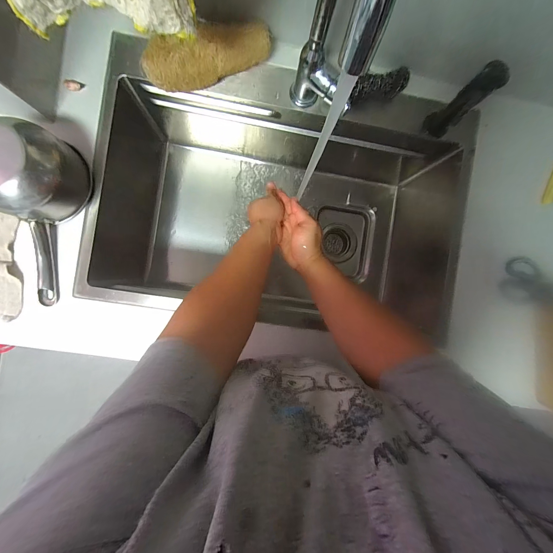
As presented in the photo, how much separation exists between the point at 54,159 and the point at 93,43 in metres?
0.223

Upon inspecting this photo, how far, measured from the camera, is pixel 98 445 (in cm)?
15.9

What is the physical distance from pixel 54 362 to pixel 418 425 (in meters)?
1.644

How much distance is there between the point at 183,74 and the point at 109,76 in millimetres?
146

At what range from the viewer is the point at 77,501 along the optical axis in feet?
0.433

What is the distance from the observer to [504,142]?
0.640m

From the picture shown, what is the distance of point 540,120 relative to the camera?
1.824 ft

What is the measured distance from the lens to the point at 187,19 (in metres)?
0.252

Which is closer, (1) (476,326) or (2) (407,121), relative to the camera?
(2) (407,121)

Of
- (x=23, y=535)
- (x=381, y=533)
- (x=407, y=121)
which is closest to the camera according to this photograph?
(x=23, y=535)

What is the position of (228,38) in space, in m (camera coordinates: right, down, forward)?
(-0.074, -0.363, 0.379)

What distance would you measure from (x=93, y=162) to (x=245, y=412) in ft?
1.543

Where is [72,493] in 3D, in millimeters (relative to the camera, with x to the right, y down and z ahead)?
(-111, 118, 135)

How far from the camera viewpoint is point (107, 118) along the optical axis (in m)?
0.421

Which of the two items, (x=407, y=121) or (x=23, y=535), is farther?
(x=407, y=121)

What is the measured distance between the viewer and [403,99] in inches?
18.17

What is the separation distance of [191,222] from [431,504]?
72.1 centimetres

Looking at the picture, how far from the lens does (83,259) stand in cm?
41.4

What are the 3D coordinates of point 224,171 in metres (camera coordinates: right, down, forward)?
(-0.138, -0.280, 0.661)

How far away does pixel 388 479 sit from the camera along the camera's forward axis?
0.514ft

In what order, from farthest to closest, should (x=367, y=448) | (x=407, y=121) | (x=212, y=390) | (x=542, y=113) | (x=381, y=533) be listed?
(x=542, y=113) > (x=407, y=121) > (x=212, y=390) > (x=367, y=448) > (x=381, y=533)

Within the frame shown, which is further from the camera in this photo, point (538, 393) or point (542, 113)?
point (542, 113)

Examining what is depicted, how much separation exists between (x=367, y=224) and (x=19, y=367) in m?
1.629
